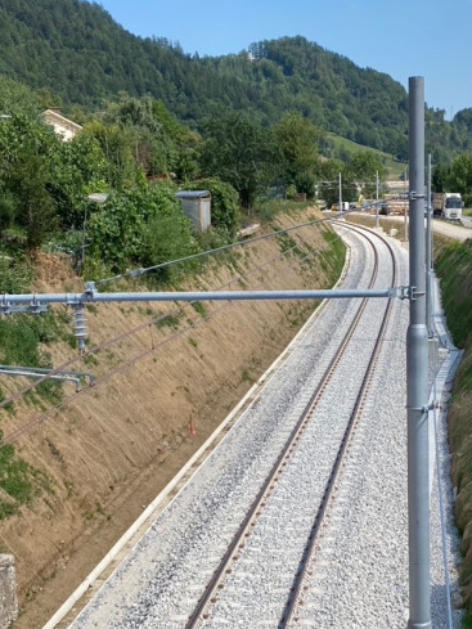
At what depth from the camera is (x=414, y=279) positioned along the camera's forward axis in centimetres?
783

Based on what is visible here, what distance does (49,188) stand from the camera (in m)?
34.6

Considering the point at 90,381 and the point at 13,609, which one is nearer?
the point at 13,609

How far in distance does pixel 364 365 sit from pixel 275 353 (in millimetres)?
5240

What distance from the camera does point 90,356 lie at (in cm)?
2574

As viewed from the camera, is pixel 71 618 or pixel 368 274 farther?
pixel 368 274

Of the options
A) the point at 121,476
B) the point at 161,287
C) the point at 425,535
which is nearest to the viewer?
the point at 425,535

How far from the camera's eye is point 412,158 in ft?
25.0

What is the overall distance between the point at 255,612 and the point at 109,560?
13.7 ft

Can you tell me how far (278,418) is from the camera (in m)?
27.6

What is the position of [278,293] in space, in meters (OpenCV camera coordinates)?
(0.43, -0.20, 8.86)

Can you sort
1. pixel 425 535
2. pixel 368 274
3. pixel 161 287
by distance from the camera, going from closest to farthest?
pixel 425 535, pixel 161 287, pixel 368 274

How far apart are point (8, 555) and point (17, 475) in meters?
3.28

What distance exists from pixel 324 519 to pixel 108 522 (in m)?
5.03

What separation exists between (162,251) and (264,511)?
53.2 ft

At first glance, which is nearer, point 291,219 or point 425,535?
point 425,535

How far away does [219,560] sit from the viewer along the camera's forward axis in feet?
56.5

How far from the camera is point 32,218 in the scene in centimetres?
2879

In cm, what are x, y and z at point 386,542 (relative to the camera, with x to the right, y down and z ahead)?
(311, 471, 1776)

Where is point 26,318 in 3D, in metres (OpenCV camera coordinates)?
(-5.60, 0.14, 24.47)

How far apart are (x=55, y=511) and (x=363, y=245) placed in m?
56.7

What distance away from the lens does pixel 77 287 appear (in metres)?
29.7

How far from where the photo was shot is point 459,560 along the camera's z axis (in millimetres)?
16708
